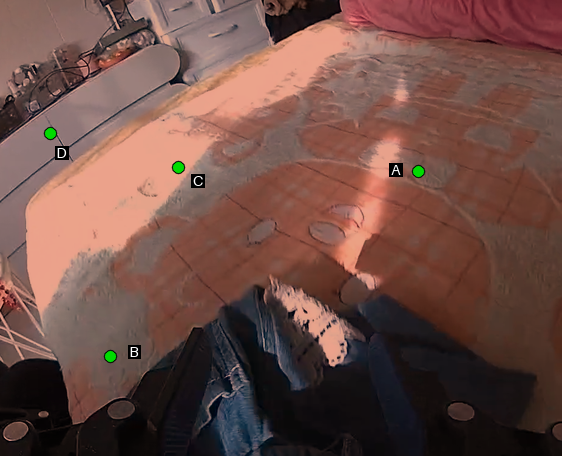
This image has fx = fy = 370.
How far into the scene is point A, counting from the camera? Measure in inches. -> 13.2 inches.
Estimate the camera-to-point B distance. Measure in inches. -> 11.1 inches.
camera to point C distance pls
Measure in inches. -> 20.0 inches.
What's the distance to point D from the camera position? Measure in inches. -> 46.5 inches.
